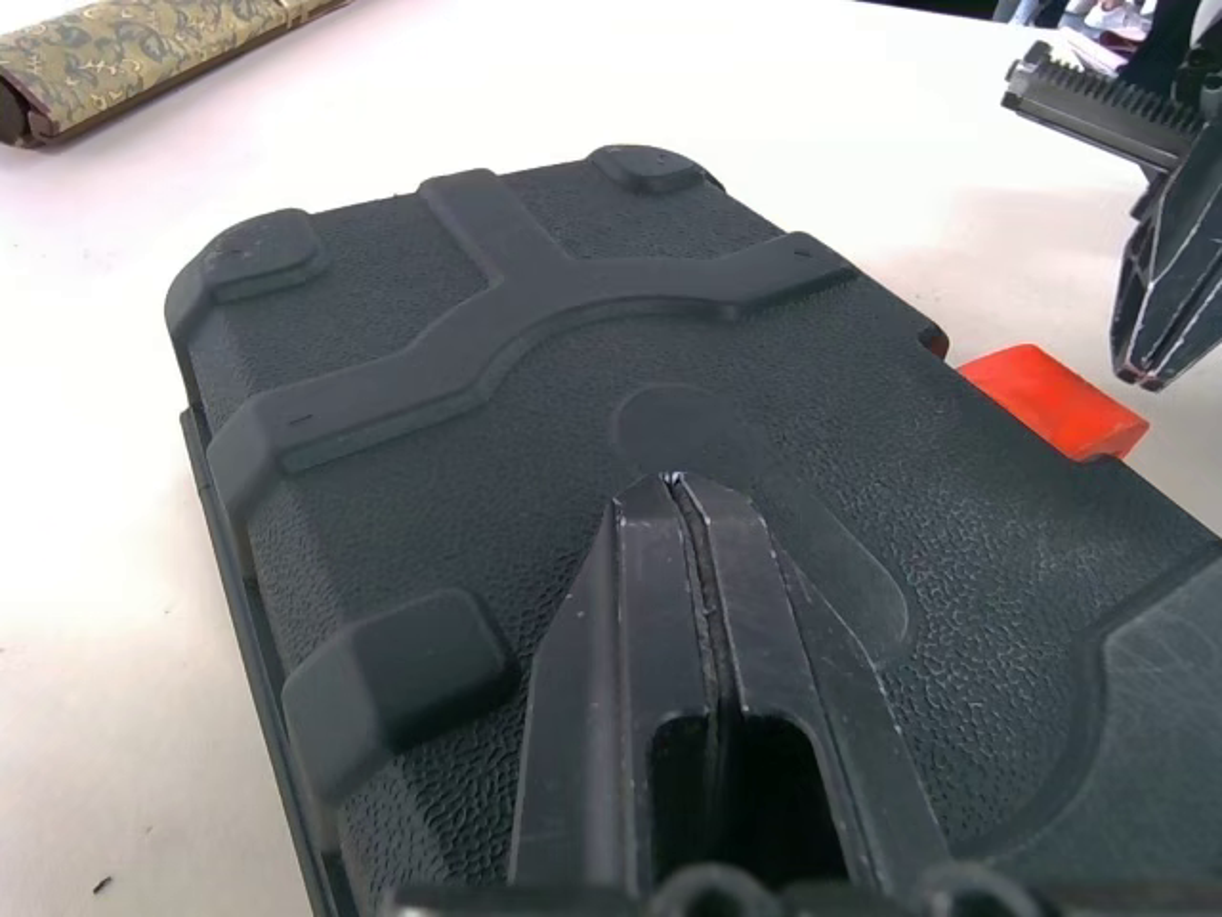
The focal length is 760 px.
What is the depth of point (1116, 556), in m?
0.120
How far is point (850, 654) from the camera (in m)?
0.066
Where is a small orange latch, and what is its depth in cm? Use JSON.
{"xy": [1089, 425], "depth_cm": 14.0}
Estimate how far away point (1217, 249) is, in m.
0.149
